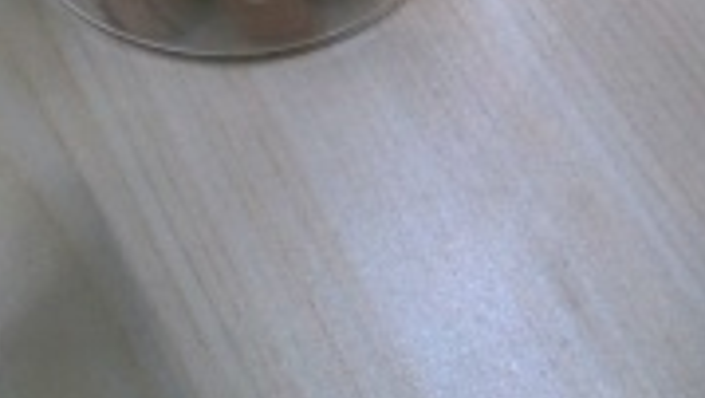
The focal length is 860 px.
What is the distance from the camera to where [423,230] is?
10.4cm

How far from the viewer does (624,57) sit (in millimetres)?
114

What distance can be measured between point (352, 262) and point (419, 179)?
0.045 ft

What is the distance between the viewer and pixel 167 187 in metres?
0.105

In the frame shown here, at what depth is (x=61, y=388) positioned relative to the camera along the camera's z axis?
0.095 meters

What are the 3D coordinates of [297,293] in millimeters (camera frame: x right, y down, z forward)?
(-6, 11, 100)

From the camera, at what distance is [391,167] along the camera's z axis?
10.7cm

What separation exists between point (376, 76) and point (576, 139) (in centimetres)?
2.7

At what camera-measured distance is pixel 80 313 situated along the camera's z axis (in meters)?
0.099

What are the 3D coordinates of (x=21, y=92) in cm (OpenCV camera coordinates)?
(-4.3, -1.4, 11.0)

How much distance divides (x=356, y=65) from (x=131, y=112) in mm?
30

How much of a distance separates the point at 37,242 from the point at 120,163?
14 millimetres

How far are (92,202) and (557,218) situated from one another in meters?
0.057

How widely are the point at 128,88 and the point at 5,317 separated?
0.032 metres

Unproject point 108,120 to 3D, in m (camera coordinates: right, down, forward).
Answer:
(-0.031, -0.010, 0.109)

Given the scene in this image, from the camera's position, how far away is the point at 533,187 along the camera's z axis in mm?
106

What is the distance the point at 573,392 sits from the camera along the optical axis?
97mm

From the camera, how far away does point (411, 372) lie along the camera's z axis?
9.7cm
